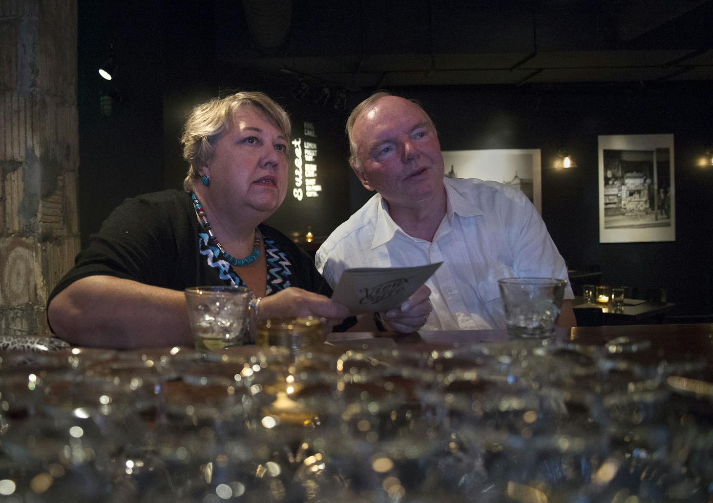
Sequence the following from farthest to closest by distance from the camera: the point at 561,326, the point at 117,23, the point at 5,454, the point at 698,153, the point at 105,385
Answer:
the point at 698,153, the point at 117,23, the point at 561,326, the point at 105,385, the point at 5,454

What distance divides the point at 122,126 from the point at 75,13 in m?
2.72

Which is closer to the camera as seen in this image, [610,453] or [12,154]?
[610,453]

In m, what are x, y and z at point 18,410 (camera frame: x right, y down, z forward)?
(-0.36, 0.17, 0.65)

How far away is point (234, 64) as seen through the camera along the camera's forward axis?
733 cm

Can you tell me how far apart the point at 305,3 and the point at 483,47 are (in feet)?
7.08

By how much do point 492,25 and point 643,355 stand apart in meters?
6.93

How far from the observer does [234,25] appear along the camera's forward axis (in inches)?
280

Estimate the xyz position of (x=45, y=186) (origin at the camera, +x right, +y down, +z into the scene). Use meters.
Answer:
(-1.56, -0.33, 3.07)

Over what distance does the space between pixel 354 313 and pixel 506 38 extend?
22.0 feet

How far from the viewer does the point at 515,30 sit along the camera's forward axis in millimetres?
7309

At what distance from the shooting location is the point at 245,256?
7.07 ft

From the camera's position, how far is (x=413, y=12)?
7.25m

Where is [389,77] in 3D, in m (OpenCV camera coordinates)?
(0.46, -2.45, 8.63)

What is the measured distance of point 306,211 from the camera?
341 inches

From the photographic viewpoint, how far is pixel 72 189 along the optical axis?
130 inches

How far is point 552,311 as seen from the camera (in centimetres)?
128

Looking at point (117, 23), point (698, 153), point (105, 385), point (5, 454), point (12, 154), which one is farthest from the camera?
point (698, 153)

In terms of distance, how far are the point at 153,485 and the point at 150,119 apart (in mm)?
5927

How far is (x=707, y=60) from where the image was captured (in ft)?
26.4

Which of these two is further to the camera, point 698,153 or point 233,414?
point 698,153

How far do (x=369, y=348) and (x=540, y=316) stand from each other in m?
0.39

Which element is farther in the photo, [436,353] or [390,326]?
[390,326]
